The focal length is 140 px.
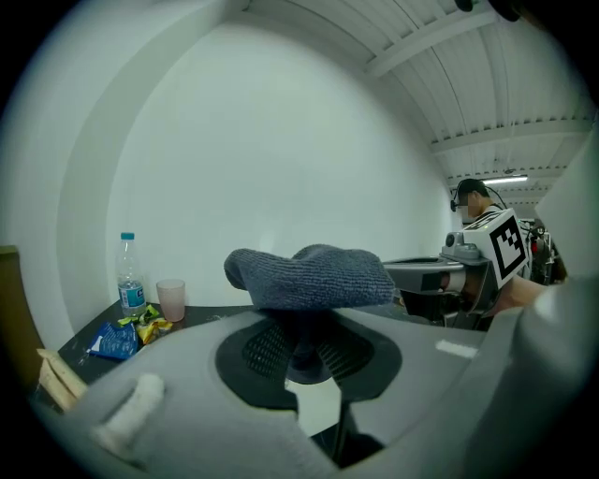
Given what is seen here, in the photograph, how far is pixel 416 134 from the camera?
1.22m

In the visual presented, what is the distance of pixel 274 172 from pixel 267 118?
0.24m

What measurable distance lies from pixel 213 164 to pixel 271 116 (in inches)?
12.10

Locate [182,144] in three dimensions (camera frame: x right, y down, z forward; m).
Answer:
(-0.372, -0.291, 0.316)

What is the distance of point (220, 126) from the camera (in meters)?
0.37

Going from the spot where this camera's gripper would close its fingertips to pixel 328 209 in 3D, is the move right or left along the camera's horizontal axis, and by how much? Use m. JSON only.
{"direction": "right", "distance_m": 0.109}

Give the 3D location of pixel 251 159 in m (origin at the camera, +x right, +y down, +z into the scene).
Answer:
(-0.170, -0.268, 0.436)

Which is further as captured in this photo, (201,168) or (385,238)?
(385,238)

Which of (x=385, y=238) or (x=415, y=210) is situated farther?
(x=415, y=210)

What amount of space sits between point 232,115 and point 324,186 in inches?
17.95

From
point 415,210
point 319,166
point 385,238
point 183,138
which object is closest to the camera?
point 183,138

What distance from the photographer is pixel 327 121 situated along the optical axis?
58.7 cm

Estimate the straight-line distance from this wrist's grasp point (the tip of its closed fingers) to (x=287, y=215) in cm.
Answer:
42.7

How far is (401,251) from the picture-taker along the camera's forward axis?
94.9 cm

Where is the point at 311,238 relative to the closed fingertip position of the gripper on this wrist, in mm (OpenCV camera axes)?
(33, -50, 449)

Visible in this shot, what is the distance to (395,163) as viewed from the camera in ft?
2.93

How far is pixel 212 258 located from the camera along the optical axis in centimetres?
39.2

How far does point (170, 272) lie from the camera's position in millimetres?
327

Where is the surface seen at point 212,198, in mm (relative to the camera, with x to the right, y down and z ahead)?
(-270, -118, 385)

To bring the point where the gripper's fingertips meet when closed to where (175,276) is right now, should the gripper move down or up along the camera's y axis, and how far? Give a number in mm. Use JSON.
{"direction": "down", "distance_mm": 65}

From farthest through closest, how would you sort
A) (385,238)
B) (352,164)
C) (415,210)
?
1. (415,210)
2. (385,238)
3. (352,164)

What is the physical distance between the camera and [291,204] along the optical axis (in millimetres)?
517

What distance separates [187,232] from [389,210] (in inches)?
41.76

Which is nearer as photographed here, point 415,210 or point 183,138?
point 183,138

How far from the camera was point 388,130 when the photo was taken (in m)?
0.88

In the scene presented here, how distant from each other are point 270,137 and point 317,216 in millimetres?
359

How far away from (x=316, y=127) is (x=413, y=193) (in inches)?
42.25
